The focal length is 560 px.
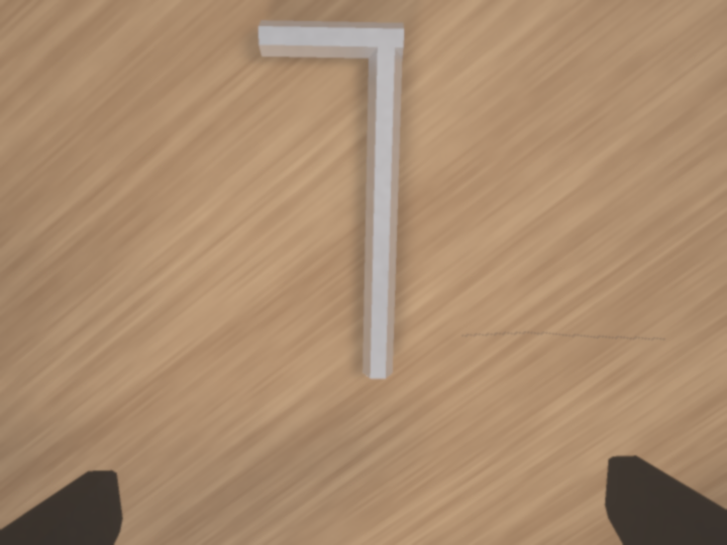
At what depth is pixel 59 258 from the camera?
0.486 feet

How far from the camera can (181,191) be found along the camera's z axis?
14.4 centimetres

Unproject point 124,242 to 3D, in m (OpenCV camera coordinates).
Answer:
(-0.062, -0.008, 0.147)

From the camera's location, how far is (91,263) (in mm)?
148

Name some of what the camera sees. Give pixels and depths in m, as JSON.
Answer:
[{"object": "hex key", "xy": [379, 155], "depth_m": 0.135}]

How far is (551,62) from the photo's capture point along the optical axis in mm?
137

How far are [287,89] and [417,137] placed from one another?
0.112 ft

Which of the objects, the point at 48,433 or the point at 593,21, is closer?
the point at 593,21

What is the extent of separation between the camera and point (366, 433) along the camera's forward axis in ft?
0.519

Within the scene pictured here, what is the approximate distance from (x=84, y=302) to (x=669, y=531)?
140mm

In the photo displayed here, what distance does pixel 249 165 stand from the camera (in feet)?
0.468

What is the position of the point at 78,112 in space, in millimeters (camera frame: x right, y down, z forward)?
(-71, -40, 140)

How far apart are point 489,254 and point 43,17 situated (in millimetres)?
124

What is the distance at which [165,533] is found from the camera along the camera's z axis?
16.5cm

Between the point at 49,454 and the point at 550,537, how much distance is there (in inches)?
5.74

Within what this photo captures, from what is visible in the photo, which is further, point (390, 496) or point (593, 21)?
point (390, 496)

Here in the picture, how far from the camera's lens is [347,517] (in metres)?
0.164

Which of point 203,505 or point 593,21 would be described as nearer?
point 593,21
